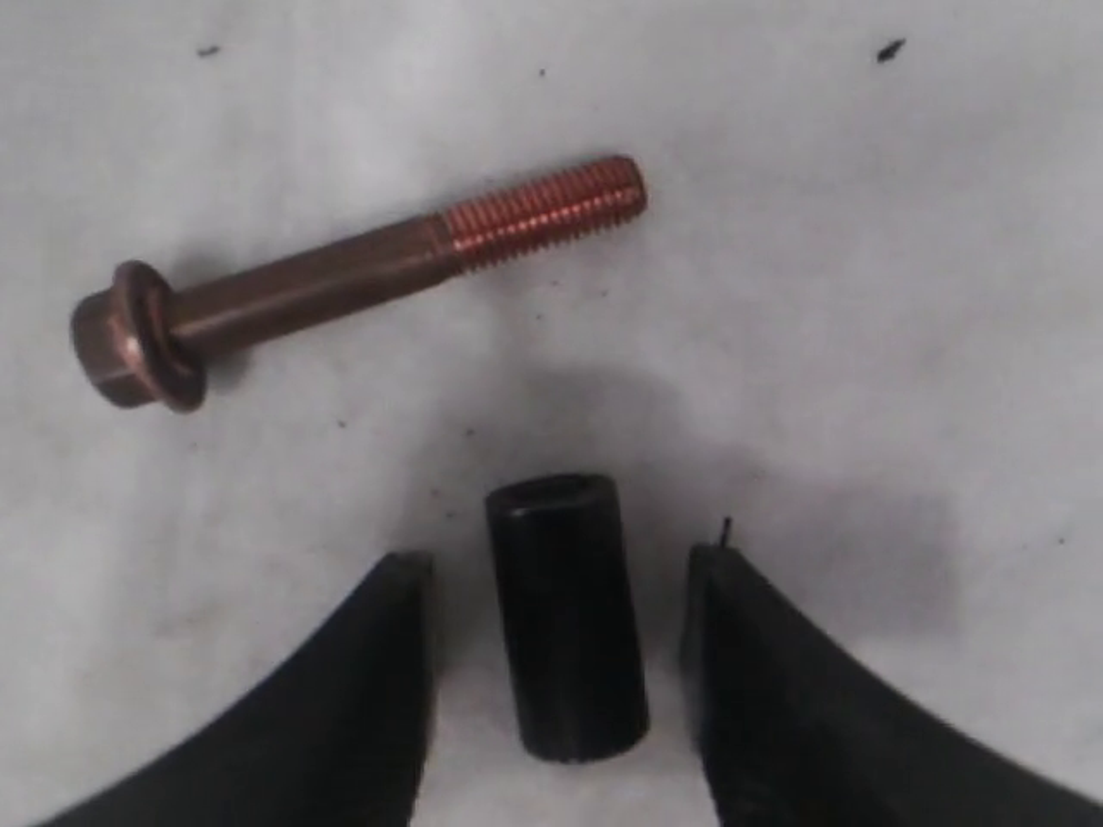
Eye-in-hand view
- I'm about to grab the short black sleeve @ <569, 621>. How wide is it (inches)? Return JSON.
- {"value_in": 0.7}
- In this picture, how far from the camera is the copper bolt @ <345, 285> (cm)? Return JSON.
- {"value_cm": 11.4}
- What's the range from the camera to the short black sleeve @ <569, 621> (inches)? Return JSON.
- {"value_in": 4.4}
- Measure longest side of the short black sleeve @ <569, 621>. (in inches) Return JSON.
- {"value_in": 1.5}
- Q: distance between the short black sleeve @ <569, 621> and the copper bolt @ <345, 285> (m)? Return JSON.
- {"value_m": 0.054}
